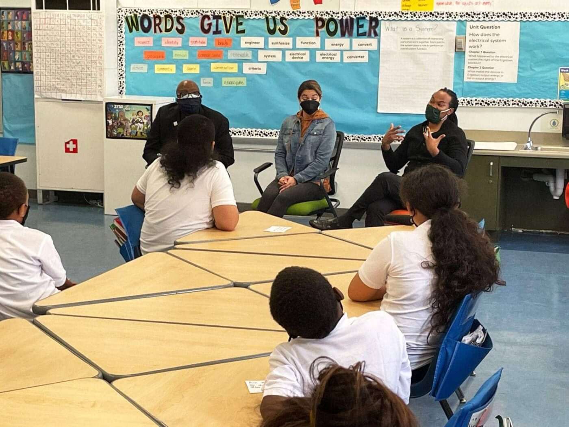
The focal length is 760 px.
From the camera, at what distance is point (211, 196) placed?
3674mm

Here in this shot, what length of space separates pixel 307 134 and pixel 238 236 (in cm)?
199

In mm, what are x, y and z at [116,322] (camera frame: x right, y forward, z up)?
(-540, 2438, -352)

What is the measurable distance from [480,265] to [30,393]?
1.44 m

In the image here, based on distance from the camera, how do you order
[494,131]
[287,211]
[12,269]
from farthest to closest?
[494,131] → [287,211] → [12,269]

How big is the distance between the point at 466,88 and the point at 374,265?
4135 mm

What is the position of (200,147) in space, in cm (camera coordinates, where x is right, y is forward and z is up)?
(-40, 364, 32)

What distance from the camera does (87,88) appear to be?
6.93 m

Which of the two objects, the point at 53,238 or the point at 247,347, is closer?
the point at 247,347

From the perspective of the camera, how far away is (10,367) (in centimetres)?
207

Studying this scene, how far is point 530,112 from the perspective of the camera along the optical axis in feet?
20.4

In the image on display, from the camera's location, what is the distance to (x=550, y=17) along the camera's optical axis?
19.9ft

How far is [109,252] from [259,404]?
13.1 ft

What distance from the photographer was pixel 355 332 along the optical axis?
6.16ft

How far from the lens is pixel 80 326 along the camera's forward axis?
2393 mm

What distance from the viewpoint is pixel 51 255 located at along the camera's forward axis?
9.43ft

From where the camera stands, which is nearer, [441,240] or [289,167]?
[441,240]

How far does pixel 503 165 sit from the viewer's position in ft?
19.3

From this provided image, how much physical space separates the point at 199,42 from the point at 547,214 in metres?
3.40

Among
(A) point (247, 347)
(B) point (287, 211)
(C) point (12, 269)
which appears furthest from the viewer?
(B) point (287, 211)

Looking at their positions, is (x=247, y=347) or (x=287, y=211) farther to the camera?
(x=287, y=211)

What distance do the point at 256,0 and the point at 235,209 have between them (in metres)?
3.48

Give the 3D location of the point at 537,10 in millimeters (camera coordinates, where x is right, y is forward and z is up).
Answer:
(2036, 6074, 1631)
